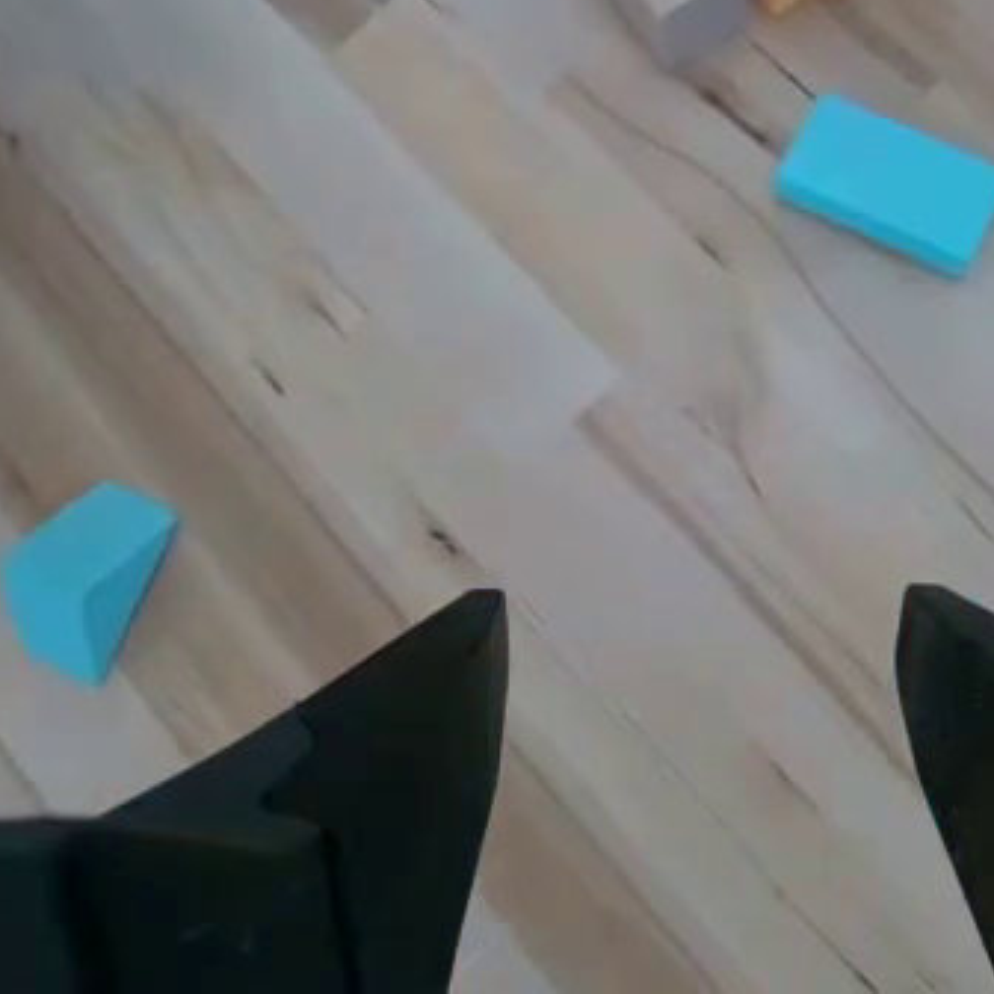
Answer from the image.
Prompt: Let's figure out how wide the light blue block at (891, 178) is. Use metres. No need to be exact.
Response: 0.03 metres

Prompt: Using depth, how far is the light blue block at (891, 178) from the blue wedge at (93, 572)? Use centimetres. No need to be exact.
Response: 26 centimetres

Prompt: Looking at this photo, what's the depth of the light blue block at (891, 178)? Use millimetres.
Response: 273 millimetres

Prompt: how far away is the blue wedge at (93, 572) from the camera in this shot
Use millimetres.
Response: 278 millimetres

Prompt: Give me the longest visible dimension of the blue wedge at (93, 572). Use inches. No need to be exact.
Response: 2 inches

